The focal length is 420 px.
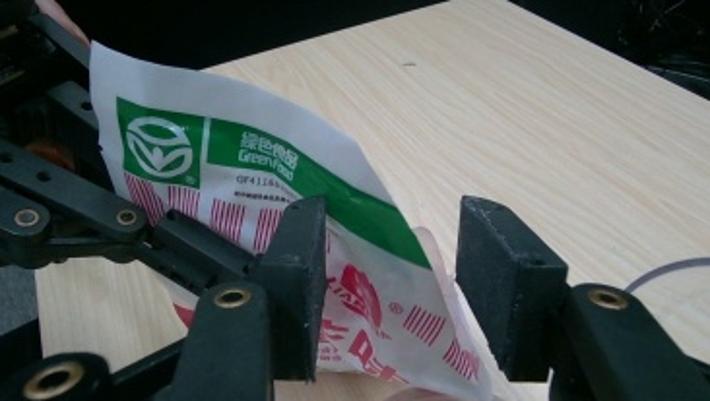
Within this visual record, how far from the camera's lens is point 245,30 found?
1.05m

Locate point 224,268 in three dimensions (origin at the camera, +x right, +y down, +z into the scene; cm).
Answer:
(-3.9, 2.0, 12.5)

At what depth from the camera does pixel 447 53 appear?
0.48m

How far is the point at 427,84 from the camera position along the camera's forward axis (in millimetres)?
441

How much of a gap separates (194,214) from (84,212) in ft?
0.09

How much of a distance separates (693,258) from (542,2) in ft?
4.57

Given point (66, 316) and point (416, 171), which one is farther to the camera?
point (416, 171)

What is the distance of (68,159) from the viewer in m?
0.14

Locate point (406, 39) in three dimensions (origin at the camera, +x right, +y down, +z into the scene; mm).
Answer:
(62, -193, 505)

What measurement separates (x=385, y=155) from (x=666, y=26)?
1.77 meters

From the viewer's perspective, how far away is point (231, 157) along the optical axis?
0.12 metres

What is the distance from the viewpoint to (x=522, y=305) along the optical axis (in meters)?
0.07

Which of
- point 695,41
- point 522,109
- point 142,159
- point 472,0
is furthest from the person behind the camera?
point 695,41

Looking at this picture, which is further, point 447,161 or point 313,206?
point 447,161

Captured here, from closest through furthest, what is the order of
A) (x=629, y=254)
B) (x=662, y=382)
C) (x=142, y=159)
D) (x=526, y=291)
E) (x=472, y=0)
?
(x=662, y=382) < (x=526, y=291) < (x=142, y=159) < (x=629, y=254) < (x=472, y=0)

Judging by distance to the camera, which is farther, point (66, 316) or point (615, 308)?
point (66, 316)

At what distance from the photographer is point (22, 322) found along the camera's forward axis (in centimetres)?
92.3

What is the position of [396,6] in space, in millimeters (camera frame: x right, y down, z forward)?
(131, -608, 1319)

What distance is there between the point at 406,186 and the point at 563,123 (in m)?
0.18

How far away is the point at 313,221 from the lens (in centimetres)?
8.6

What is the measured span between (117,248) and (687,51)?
2.05 meters

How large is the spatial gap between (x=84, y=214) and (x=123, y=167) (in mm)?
17

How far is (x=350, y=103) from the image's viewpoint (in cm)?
41.9
